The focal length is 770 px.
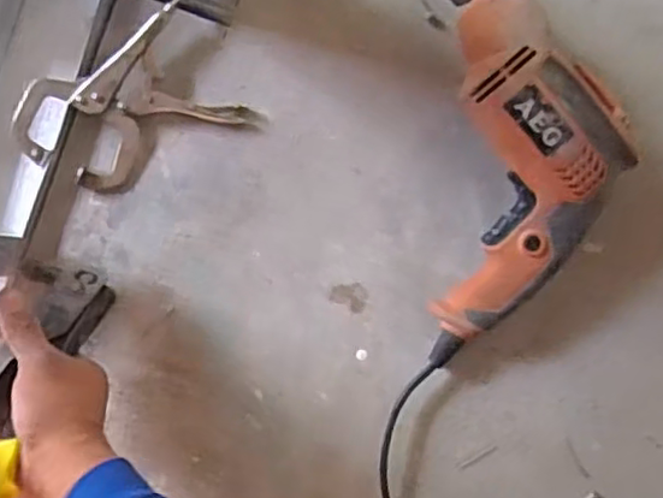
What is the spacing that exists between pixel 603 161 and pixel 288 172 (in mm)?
225

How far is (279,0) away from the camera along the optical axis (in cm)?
59.3

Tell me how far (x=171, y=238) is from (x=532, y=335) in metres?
0.288

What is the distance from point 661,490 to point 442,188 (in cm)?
29.5

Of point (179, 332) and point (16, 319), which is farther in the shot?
point (179, 332)

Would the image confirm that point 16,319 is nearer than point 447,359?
Yes

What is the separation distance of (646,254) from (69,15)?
481 millimetres

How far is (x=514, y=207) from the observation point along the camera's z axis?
58.4 cm

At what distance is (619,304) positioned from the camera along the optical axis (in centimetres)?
60.3

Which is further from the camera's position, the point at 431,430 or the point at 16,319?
the point at 431,430

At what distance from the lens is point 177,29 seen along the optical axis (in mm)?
589

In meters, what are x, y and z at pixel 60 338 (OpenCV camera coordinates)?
(-0.187, 0.062, 0.517)

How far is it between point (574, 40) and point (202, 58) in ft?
0.938

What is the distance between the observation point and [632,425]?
2.014 ft

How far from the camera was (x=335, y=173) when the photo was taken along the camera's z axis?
60.1 centimetres

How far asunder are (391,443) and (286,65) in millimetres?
303

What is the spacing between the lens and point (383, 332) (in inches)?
24.16

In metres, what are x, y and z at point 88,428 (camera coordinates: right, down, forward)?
(-0.157, 0.116, 0.479)

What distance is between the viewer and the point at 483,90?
561 mm

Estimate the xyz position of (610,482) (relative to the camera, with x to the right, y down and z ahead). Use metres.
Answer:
(0.219, 0.185, 0.613)

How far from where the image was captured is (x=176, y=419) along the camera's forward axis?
1.942 feet
